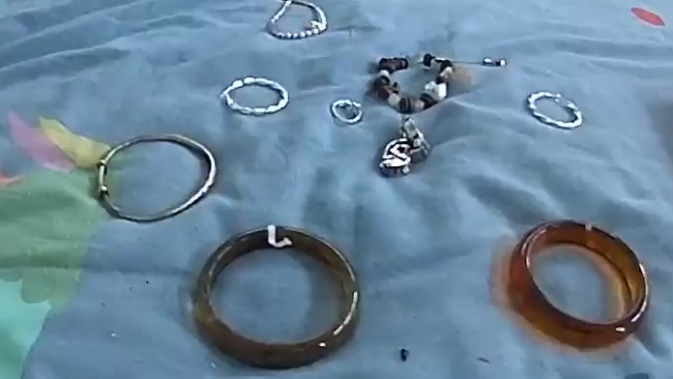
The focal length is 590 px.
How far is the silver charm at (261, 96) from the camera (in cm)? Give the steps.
Real size ≈ 4.3 cm
Edges: (220, 96), (287, 96)
Apparent size = 287 - 220 = 67 px
Depth = focal length * real size / apparent size = 590 * 4.3 / 67 = 37.9 cm
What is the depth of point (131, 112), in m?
0.36
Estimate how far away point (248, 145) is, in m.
0.34
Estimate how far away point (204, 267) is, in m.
0.28
